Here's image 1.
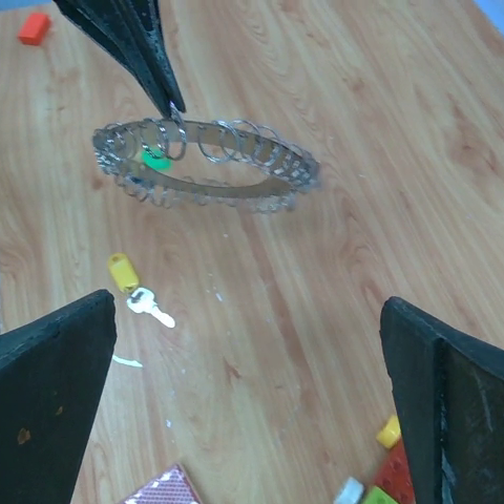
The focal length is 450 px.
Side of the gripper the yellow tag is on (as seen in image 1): left
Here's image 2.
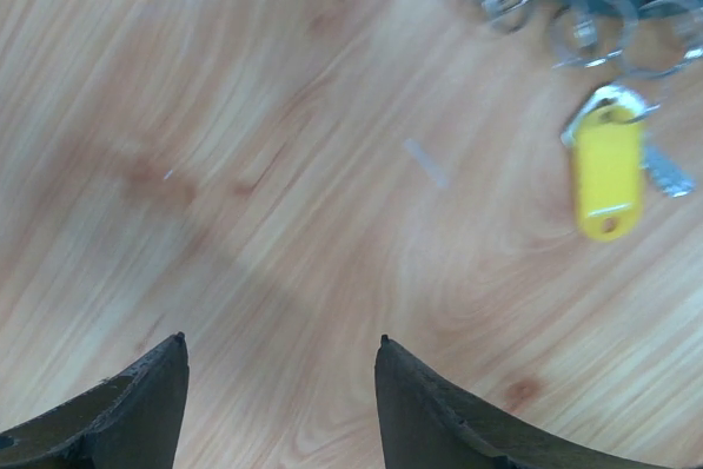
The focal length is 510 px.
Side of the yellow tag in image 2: right.
